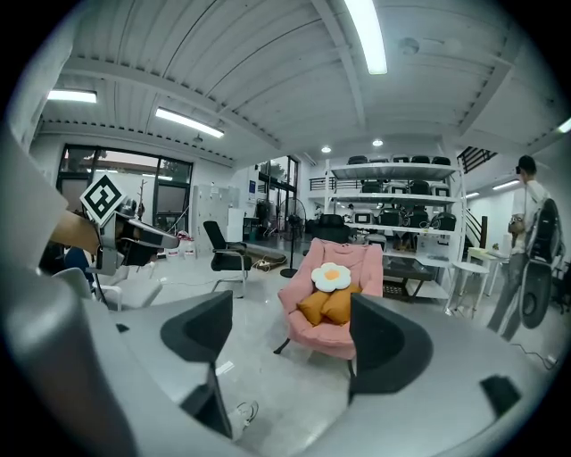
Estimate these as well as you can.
For pixel column 191, row 224 and pixel column 255, row 323, how much farther from the camera is the first (m)? The gap is 2.1 m.
How much is the distance from pixel column 255, row 323 to pixel column 192, row 142 (m)? Somewhere around 4.3 m.
Report the depth value at pixel column 271, row 260. [m] Roughly 2.9 m from the viewpoint.
For pixel column 216, row 164 and pixel column 393, row 121, whose distance to the camera is larger? Pixel column 216, row 164, I'd say.
